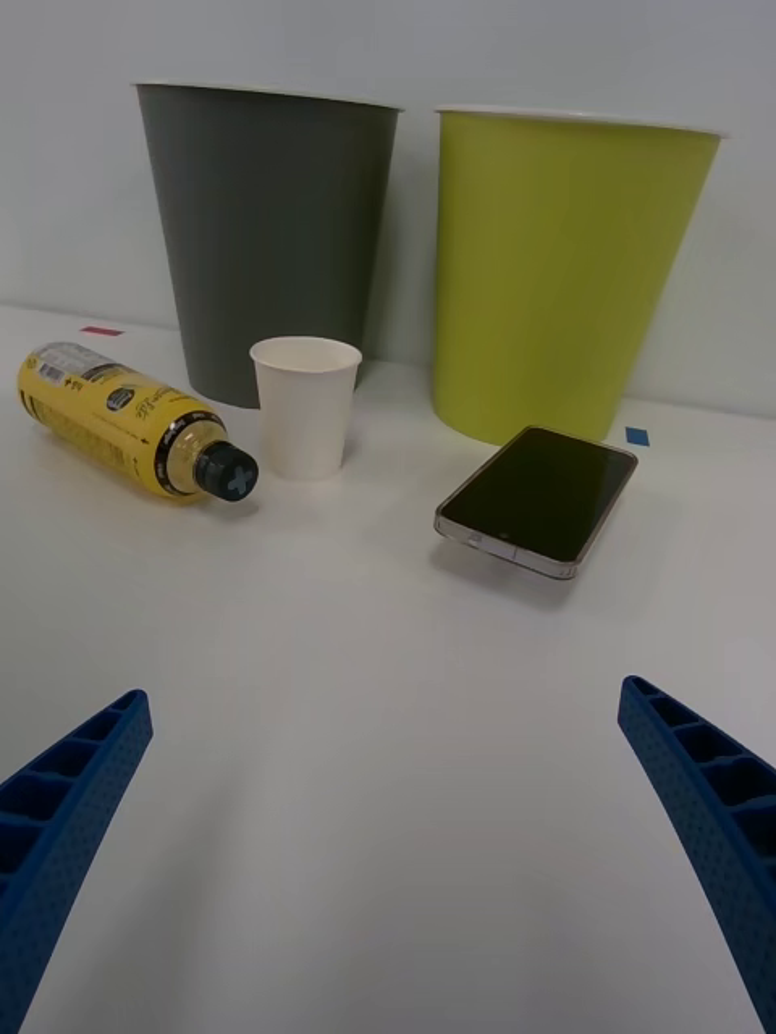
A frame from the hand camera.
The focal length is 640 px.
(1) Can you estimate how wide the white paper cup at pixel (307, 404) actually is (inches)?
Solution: around 2.3in
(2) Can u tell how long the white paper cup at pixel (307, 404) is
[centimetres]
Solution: around 10.1cm
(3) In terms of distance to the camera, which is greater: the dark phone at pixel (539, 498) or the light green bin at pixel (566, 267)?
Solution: the light green bin
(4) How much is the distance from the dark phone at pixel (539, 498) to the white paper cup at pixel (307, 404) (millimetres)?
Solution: around 153mm
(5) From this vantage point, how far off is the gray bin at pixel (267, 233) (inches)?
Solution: around 18.0in
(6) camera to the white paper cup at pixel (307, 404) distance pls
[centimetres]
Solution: around 39.9cm
